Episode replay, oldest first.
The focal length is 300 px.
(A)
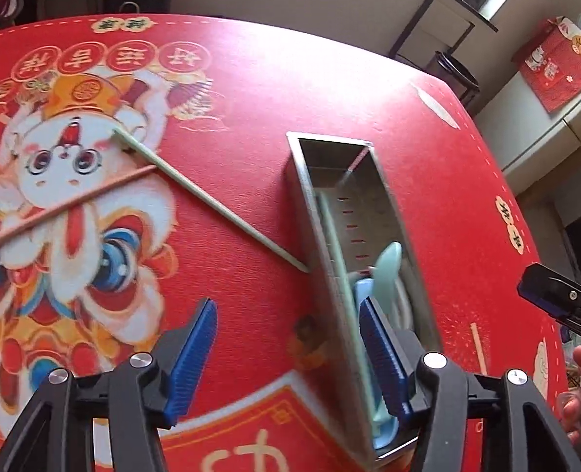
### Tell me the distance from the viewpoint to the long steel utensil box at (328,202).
29.5cm.

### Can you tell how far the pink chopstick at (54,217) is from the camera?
19.1cm.

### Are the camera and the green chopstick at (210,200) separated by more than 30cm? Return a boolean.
False

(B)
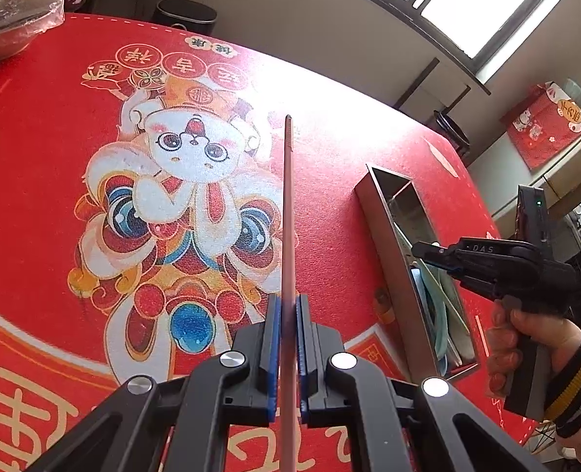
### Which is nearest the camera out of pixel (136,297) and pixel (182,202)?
Pixel (136,297).

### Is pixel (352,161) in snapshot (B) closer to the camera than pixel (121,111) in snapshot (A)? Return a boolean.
False

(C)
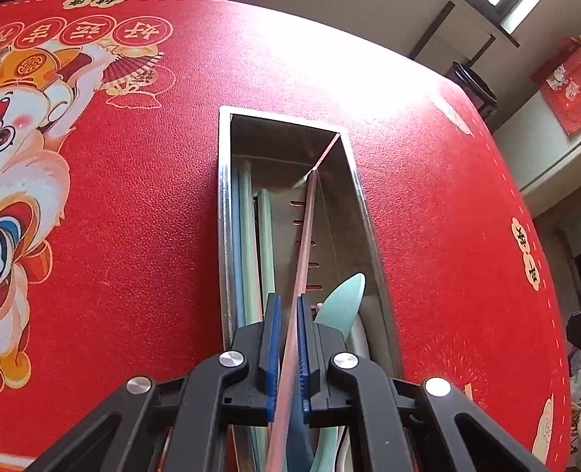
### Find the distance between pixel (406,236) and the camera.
25.1cm.

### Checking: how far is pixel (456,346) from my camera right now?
22.1cm.

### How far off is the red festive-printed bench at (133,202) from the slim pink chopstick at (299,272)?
11.6cm.

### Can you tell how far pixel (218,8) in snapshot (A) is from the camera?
90.9cm.

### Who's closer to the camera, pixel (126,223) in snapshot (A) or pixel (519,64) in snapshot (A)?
Pixel (126,223) in snapshot (A).

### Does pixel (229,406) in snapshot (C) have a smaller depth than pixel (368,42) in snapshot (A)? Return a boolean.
True

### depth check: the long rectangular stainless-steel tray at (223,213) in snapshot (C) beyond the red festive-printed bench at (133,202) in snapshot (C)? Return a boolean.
False

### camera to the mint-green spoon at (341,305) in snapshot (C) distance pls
13.3cm.

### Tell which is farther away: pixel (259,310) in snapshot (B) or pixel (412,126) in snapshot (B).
Pixel (412,126) in snapshot (B).

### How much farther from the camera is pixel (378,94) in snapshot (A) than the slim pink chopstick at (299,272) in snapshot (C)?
24.9cm.

